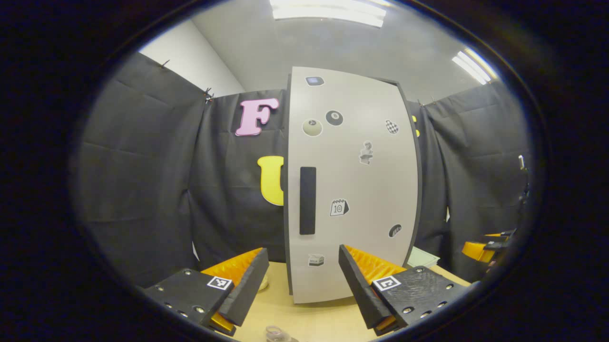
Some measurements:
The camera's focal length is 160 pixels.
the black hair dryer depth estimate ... Black hair dryer not visible
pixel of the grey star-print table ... Not in the image
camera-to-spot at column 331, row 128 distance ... 14.5 inches
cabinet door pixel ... column 349, row 185
